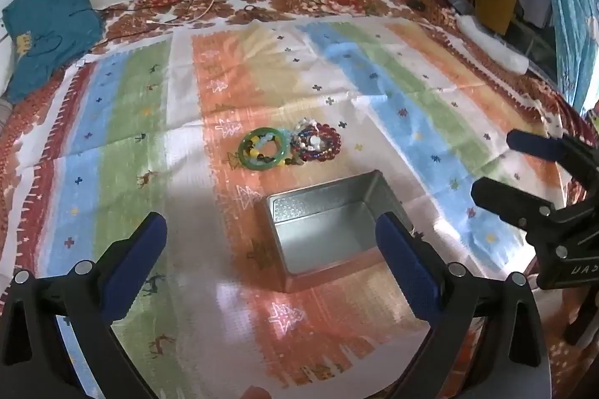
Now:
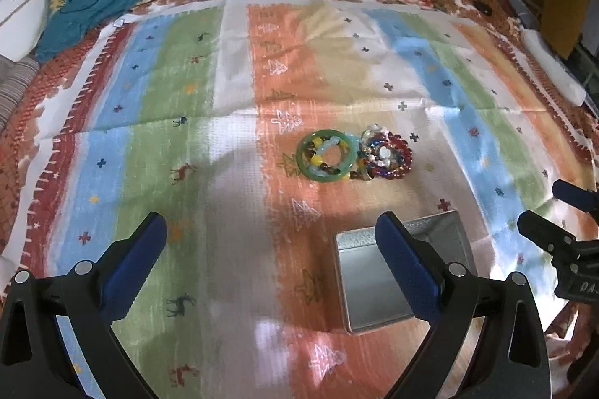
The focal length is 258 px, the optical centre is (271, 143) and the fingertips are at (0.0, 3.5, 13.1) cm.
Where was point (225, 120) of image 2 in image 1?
[177, 132]
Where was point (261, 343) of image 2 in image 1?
[224, 305]
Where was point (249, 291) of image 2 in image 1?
[209, 263]
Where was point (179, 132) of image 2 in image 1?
[140, 146]
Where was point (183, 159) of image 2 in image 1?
[146, 167]
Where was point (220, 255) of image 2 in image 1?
[181, 237]
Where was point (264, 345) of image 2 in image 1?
[226, 306]
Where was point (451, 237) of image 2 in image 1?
[381, 196]
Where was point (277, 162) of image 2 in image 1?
[222, 159]
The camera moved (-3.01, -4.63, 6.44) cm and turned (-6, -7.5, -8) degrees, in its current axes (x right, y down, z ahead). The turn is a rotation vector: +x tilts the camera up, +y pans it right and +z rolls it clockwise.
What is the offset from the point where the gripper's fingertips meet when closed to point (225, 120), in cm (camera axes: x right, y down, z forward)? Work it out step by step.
Match in image 1: (177, 132)
Lens distortion: small
Without the rotation = (177, 132) rotated by (6, 7.5, 8) degrees = (217, 95)
Parallax in y = 95 - 120 = -25 px
Pixels from centre = 95 - 143 = -48 px
Depth = (focal length · move down - pixels from centre · move ahead) / parallax = (258 · (-4.63) - (-48) · 6.44) / (-25) = (-1194.54 - (-309.12)) / (-25) = -885.42 / (-25) = 35.4 cm
Right of the camera = (x - centre x) · depth / focal length = (225 - 271) · 35.4 / 258 = -6.3 cm
Down from the camera = (y - centre y) · depth / focal length = (120 - 143) · 35.4 / 258 = -3.2 cm
From the fingertips = (right, down, depth) - fingertips = (-6.3, -3.2, 35.4) - (0.0, 3.5, 13.1) = (-6.3, -6.7, 22.3) cm
Between the fingers? no
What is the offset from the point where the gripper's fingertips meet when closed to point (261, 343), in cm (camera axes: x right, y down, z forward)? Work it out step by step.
Match in image 1: (224, 305)
Lens distortion: too large to triangulate
Depth by eye ≈ 18.5 cm
Right of the camera ≈ -0.8 cm
Down from the camera ≈ 18.5 cm
From the fingertips = (right, down, depth) - fingertips = (-0.8, 18.5, 18.5) - (0.0, 3.5, 13.1) = (-0.8, 15.0, 5.4) cm
Between the fingers? no
